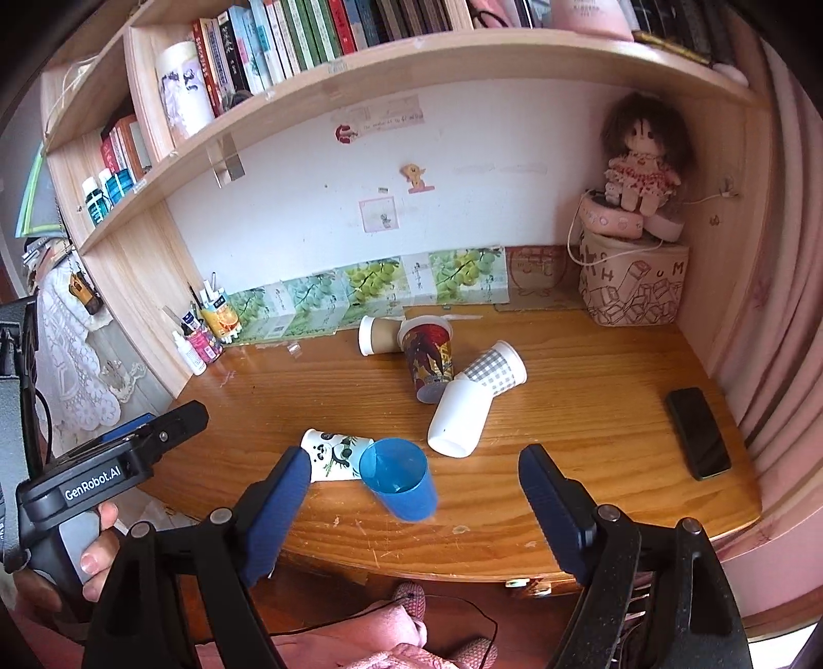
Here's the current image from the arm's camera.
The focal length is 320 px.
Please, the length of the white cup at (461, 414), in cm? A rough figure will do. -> Estimated 10 cm.
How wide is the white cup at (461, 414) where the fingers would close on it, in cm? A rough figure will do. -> About 6 cm, judging by the image.
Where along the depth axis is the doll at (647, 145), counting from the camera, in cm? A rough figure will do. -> Depth: 31 cm.
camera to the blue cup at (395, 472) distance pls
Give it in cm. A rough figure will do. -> About 34 cm from the camera.
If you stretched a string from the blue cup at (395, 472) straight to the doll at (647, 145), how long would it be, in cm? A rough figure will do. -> That's roughly 60 cm.
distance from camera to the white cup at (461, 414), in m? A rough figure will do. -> About 0.38 m from the camera.
